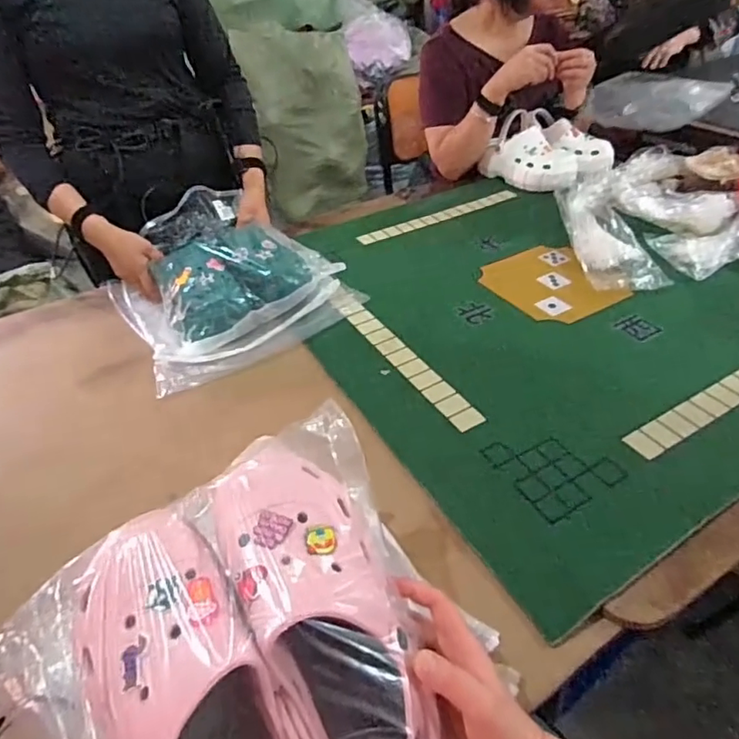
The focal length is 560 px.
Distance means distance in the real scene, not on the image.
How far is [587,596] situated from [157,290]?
0.777 meters

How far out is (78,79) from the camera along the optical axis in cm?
91.0

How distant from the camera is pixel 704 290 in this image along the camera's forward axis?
36.93 inches

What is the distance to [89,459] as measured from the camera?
0.741 meters

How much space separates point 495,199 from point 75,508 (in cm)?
103.6

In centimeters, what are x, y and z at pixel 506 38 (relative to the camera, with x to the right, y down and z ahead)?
(33.8, -81.6, 129.0)

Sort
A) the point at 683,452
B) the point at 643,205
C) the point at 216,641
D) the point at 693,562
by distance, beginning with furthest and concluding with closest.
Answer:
the point at 643,205 > the point at 683,452 > the point at 693,562 > the point at 216,641

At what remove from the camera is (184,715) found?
0.371 m

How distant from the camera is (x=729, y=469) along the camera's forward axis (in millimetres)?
647

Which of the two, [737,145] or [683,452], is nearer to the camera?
[683,452]

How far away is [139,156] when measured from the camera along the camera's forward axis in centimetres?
98.3

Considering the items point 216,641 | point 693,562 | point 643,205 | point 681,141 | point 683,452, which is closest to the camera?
point 216,641

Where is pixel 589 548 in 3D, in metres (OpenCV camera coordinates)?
(0.224, 0.177, 0.576)

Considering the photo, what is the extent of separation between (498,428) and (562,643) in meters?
0.248

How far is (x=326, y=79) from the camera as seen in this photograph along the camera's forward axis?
2494 millimetres

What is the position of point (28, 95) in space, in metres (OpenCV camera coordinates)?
(-0.597, -0.487, 0.961)

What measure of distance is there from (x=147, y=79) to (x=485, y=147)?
0.773m

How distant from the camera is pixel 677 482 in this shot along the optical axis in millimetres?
629

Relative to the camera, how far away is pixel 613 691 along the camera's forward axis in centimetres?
111.2

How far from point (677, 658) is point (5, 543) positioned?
115.0cm

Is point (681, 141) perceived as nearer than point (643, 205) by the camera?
No

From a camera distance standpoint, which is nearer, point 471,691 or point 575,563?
point 471,691

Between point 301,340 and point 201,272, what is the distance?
20.1 cm
